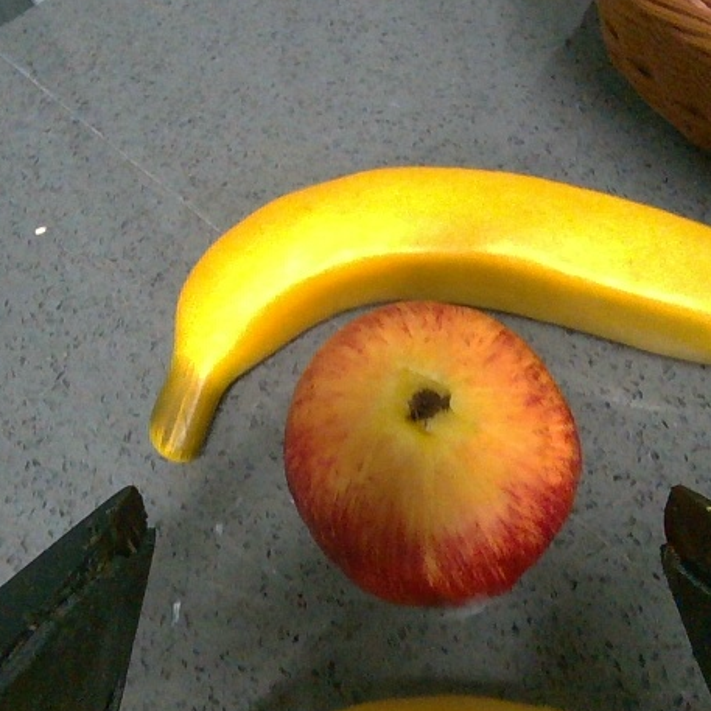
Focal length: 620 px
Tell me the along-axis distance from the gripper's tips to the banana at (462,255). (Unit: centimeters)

around 9.1 cm

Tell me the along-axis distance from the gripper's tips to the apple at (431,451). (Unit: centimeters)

around 2.2 cm

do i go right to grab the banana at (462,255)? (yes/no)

yes

